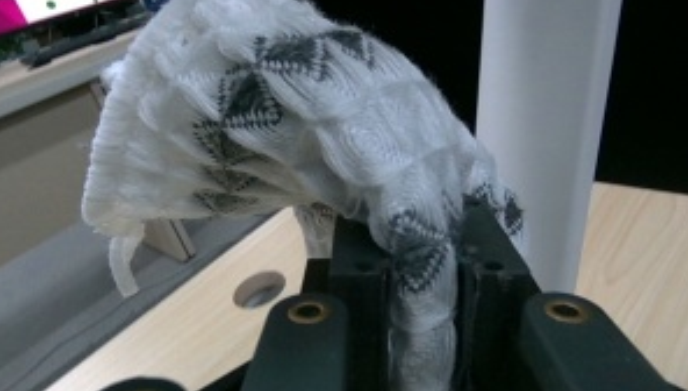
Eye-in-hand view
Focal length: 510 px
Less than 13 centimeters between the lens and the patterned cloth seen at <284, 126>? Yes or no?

yes

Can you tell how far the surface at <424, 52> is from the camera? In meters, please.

1.262 meters

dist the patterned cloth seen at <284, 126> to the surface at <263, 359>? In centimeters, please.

3.7 centimeters

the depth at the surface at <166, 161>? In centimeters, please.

8.9 centimeters

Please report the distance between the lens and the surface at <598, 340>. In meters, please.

0.061 meters

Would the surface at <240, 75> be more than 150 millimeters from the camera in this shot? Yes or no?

no

